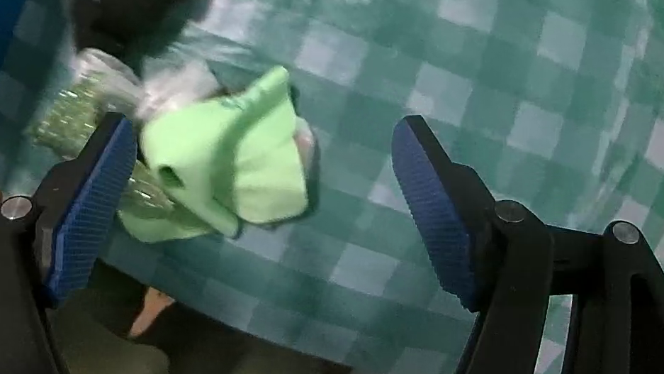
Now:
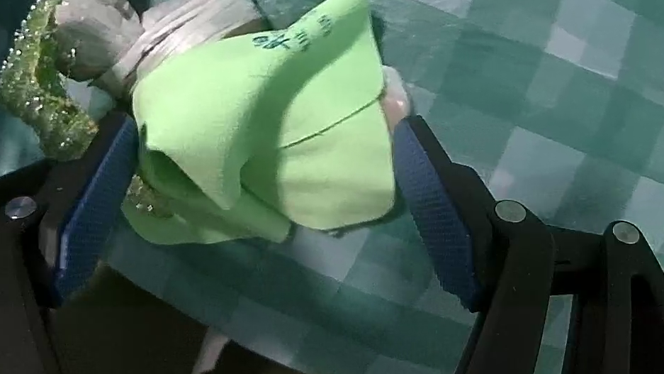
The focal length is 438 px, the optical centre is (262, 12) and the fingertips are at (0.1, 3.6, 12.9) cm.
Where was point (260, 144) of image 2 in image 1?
[224, 164]
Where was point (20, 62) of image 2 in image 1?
[69, 112]
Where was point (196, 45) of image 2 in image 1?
[185, 105]
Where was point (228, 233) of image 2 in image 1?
[197, 230]
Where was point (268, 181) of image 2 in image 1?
[227, 189]
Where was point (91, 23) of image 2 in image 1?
[116, 89]
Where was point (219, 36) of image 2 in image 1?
[197, 99]
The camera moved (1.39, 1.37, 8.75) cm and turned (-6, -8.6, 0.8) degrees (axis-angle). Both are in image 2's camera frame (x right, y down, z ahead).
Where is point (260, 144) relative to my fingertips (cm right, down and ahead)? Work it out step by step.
Match in image 1: (224, 164)
Lens distortion: too large to triangulate
Depth ≈ 13.1 cm
Right of the camera ≈ 0.0 cm
Down from the camera ≈ 4.1 cm
From the fingertips = (right, down, depth) - fingertips = (0.0, 4.1, 13.1) - (0.1, 3.6, 12.9) = (-0.1, 0.5, 0.2) cm
Would the fingertips close on that exact spot? yes
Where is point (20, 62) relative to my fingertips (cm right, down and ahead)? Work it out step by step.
Match in image 1: (69, 112)
Lens distortion: large, but it mostly cancels out here
Without the rotation = (69, 112) rotated by (6, 8.6, -0.8) degrees = (147, 63)
Parallax in x = 147 - 20 = 127 px
Pixels from centre = 147 - 262 = -115 px
Depth = (focal length · move right - pixels from centre · move ahead) / parallax = (438 · 1.39 - (-115) · 8.75) / 127 = (608.82 - (-1006.25)) / 127 = 1615.07 / 127 = 12.7 cm
Right of the camera ≈ -7.9 cm
Down from the camera ≈ 1.7 cm
From the fingertips = (right, down, depth) - fingertips = (-7.9, 1.7, 12.7) - (0.1, 3.6, 12.9) = (-8.0, -1.9, -0.2) cm
Would the fingertips close on that exact spot? no
